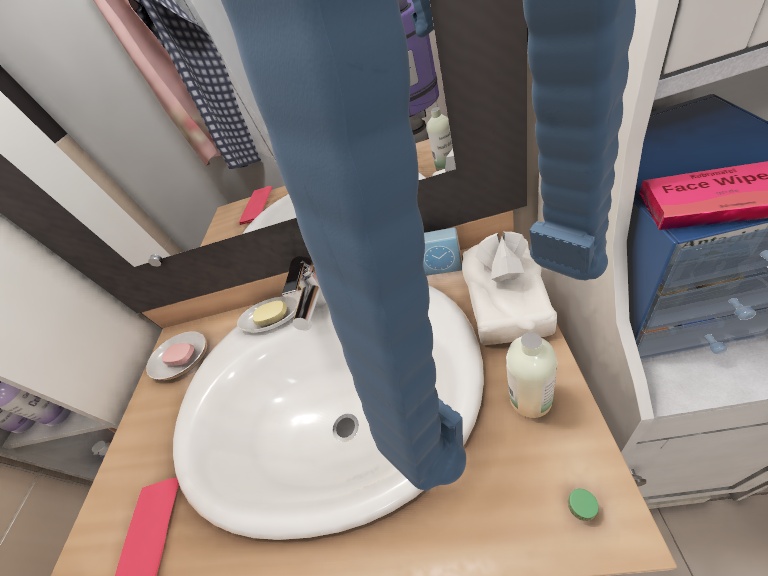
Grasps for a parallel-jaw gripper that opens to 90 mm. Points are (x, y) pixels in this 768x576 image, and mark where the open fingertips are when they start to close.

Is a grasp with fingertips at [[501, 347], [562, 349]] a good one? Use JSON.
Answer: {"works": true}

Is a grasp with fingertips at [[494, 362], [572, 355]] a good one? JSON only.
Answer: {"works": true}

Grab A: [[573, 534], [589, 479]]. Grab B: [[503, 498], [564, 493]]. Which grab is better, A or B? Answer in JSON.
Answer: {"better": "A", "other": "finger_hits_object"}

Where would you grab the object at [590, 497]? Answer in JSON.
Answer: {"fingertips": [[560, 489], [605, 524]]}

